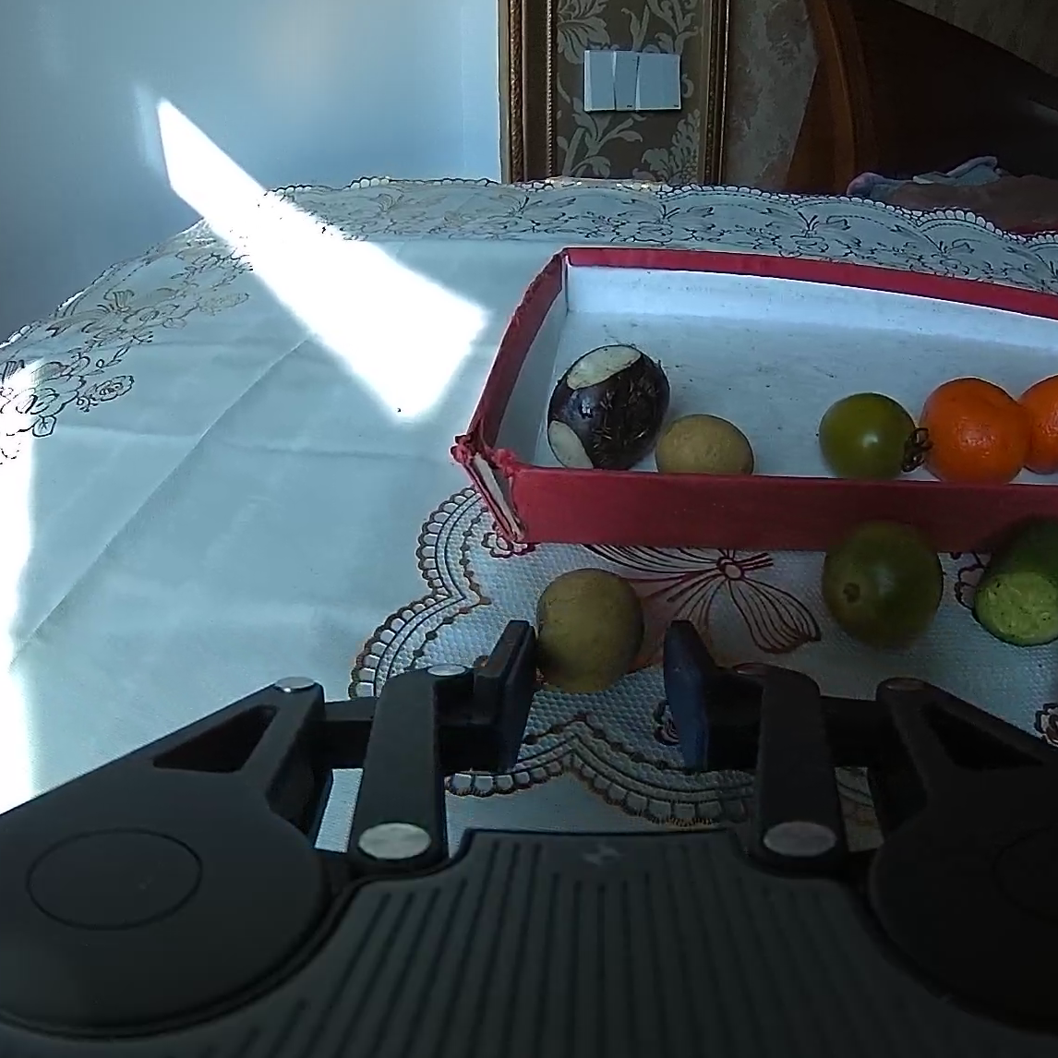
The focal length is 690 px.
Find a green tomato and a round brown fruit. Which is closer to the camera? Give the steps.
Green tomato: at (864, 436), depth ≈ 21.5 cm
Round brown fruit: at (588, 630), depth ≈ 14.8 cm
Comparison: 14.8 < 21.5
Answer: round brown fruit
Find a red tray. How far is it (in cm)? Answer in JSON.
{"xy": [883, 507], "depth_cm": 18.6}
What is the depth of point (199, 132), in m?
0.65
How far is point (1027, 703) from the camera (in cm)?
15.6
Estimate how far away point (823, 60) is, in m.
1.06
